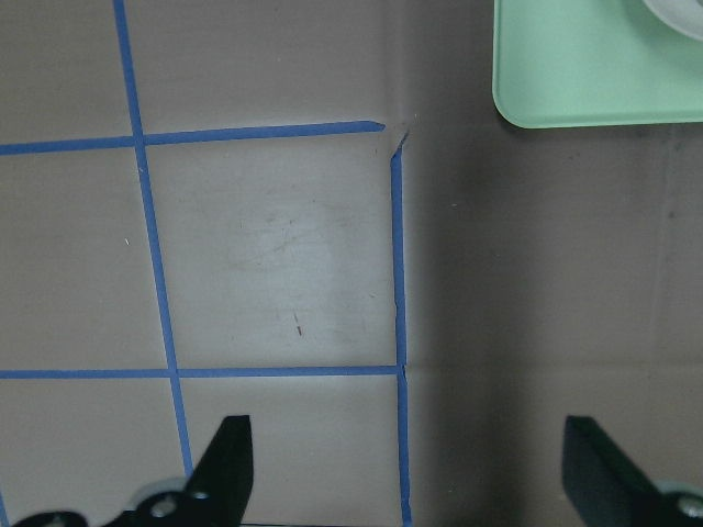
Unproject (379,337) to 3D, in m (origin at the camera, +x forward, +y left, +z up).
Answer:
(0.511, -0.019, -0.074)

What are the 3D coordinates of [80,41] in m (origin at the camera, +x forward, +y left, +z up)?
(0.462, 0.253, 0.201)

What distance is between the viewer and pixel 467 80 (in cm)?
44.5

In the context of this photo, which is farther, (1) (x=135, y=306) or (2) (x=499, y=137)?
(1) (x=135, y=306)

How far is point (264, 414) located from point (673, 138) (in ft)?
1.545

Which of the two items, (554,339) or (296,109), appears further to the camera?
(554,339)

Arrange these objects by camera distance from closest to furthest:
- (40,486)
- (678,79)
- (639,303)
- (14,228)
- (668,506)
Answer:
(668,506), (678,79), (639,303), (14,228), (40,486)

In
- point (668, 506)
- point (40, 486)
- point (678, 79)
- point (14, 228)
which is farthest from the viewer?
point (40, 486)

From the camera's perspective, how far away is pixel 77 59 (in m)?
0.466

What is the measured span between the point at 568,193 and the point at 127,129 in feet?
1.342

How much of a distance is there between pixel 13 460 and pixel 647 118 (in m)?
0.750

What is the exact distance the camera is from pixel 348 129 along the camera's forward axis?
1.517ft

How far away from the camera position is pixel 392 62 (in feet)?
1.462

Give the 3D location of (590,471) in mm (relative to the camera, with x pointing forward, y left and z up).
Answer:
(122, -55, -50)

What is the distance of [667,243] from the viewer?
465mm

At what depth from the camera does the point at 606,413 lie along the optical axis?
512mm

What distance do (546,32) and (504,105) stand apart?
2.63 inches

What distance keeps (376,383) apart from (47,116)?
408 millimetres

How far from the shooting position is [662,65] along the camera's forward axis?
0.428 m

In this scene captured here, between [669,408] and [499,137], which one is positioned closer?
[499,137]

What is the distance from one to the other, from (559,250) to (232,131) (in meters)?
0.321

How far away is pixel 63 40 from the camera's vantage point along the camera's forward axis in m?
0.462

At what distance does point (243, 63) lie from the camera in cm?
45.5
